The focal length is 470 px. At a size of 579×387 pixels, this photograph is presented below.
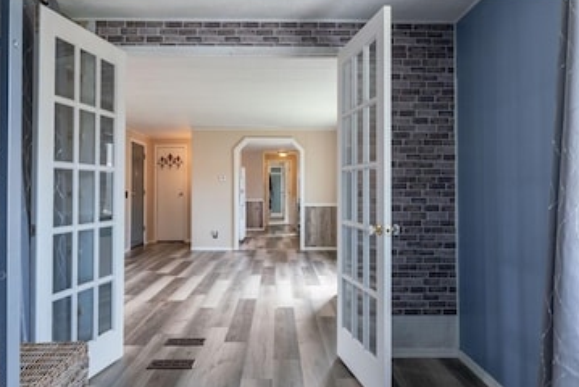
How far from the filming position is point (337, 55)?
3.30m

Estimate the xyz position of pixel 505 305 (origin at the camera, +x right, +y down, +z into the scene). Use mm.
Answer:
(1235, 639, 2612)

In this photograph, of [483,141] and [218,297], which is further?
[218,297]

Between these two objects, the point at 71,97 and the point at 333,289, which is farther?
the point at 333,289

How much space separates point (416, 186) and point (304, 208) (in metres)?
5.89

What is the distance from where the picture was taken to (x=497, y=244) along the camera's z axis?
8.89ft

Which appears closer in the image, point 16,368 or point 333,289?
point 16,368

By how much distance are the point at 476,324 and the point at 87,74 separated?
2.99 metres

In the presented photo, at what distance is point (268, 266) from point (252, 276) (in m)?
0.85

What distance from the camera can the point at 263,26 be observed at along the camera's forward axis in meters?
3.37

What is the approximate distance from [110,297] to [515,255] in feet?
8.53

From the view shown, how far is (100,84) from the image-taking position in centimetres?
315

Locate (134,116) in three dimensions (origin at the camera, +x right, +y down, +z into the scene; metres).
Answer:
(-2.49, -1.24, 7.60)

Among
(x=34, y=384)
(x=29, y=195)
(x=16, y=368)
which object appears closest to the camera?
(x=16, y=368)

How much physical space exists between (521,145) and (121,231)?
2646mm

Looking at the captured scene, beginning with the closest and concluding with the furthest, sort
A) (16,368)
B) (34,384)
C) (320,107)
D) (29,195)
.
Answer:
(16,368) → (34,384) → (29,195) → (320,107)

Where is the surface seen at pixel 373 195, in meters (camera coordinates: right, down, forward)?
(0.48, 0.01, 2.65)

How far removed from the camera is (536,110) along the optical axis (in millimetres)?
2309

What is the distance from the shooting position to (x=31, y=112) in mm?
2682

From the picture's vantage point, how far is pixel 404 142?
10.9 ft

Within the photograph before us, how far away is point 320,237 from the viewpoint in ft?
30.3

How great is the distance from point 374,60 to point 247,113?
4.88 m

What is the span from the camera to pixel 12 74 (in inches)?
48.6
